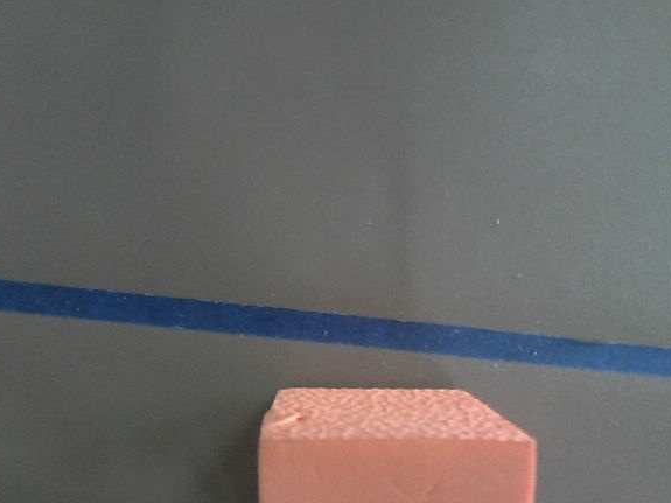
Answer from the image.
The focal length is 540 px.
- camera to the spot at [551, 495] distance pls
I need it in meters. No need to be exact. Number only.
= 0.17
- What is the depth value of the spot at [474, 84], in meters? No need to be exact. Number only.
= 0.18
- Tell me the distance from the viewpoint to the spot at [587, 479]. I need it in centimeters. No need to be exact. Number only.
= 18
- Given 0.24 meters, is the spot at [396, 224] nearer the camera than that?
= yes
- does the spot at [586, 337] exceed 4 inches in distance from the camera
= yes
